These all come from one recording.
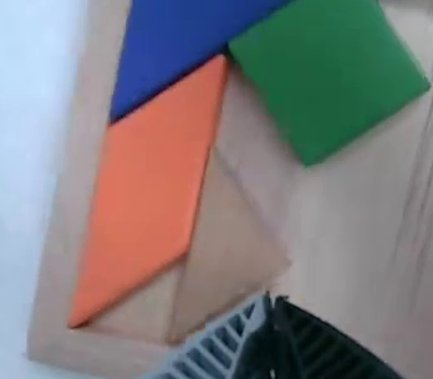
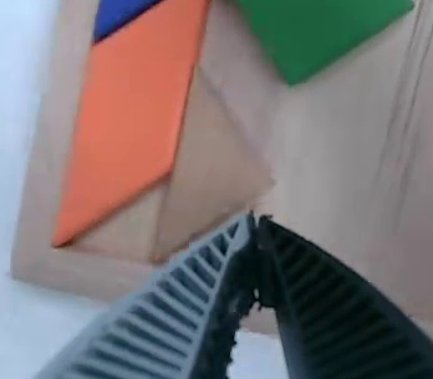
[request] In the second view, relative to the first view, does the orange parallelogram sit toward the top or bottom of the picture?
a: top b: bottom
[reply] a: top
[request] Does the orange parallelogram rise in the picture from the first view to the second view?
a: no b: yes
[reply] b: yes
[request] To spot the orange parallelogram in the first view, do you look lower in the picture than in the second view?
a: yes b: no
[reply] a: yes
